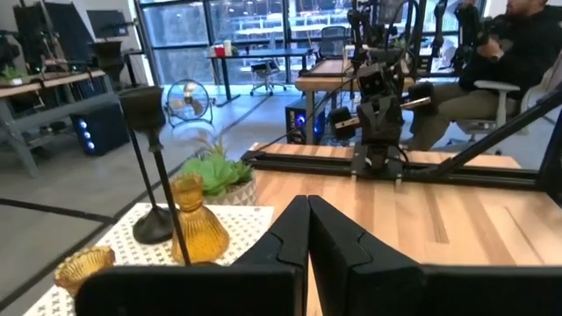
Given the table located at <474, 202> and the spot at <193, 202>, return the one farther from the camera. The table located at <474, 202> is deeper.
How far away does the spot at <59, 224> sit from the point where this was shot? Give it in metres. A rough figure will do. The depth is 2.07 metres.
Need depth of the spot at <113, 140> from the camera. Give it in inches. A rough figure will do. Depth: 128 inches.
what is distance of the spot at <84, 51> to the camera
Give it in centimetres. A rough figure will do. The camera is 338 centimetres from the spot at <84, 51>.
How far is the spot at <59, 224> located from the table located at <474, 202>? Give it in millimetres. They're about 2549 millimetres apart.
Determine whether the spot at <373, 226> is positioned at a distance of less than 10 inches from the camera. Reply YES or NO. NO
